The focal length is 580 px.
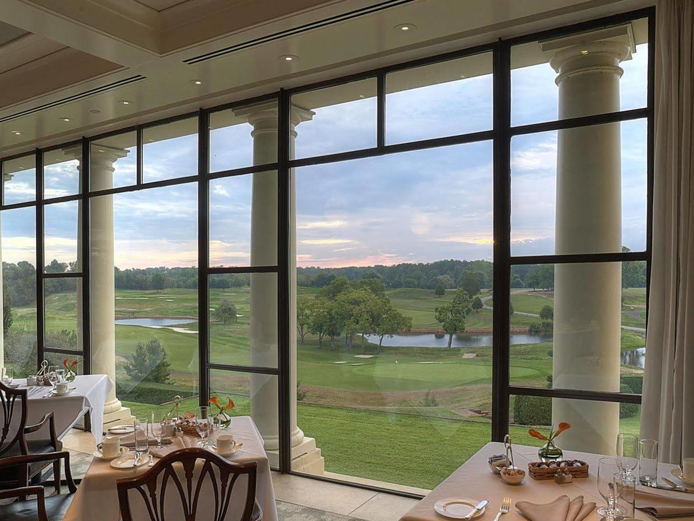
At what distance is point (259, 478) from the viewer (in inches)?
110

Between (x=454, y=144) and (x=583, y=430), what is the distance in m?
2.12

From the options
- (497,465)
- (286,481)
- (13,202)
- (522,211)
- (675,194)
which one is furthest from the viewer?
(13,202)

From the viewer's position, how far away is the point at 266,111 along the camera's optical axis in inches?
201

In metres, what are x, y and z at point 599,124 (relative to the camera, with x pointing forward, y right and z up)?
(3.71, 1.57, 0.85)

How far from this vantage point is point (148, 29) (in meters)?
4.06

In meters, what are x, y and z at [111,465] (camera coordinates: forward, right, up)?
(2.73, -1.14, -0.99)

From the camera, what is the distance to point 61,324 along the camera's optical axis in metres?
6.67

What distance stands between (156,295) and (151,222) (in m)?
0.75

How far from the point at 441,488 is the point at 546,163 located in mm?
2413

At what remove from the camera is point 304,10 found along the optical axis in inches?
138

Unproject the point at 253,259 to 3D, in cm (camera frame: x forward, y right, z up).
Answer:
(517, -84, 0)

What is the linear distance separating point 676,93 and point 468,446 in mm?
2692

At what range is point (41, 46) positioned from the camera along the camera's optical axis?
465 centimetres

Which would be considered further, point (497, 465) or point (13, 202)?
point (13, 202)

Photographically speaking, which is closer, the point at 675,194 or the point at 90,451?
the point at 675,194

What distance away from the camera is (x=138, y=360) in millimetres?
6138

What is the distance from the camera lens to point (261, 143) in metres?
5.13

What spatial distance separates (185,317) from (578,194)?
3.72 meters

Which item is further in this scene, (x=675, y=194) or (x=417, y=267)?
(x=417, y=267)

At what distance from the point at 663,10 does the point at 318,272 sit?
300 centimetres

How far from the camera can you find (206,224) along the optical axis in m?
5.45

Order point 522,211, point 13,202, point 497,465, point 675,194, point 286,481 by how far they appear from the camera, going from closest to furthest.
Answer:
point 497,465 < point 675,194 < point 522,211 < point 286,481 < point 13,202
